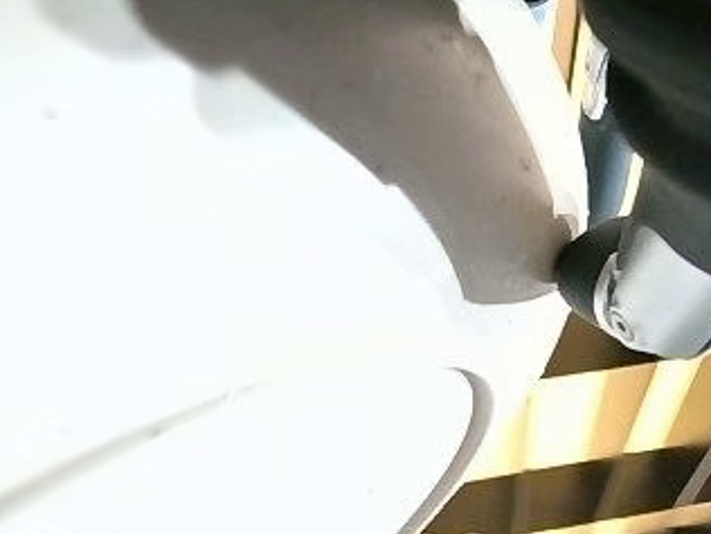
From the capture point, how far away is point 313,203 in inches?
3.06

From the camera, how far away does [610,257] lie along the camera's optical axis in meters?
0.11

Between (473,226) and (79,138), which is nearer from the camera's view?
(79,138)

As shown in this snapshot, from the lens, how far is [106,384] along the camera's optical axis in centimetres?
7.0

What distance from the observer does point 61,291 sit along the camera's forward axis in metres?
0.07

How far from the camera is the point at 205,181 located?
0.07 m

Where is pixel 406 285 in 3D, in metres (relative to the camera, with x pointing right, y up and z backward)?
(0.007, -0.002, -0.091)

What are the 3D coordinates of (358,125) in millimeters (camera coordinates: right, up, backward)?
(1, 16, -79)

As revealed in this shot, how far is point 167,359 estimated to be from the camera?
0.241 ft

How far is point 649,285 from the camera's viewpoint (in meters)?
0.09

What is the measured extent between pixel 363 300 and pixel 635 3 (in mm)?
45

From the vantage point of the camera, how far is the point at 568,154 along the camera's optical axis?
108 mm

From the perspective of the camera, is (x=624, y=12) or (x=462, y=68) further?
(x=462, y=68)

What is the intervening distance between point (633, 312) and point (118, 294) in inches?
2.75

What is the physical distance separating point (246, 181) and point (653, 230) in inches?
1.93

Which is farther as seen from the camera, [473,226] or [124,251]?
[473,226]
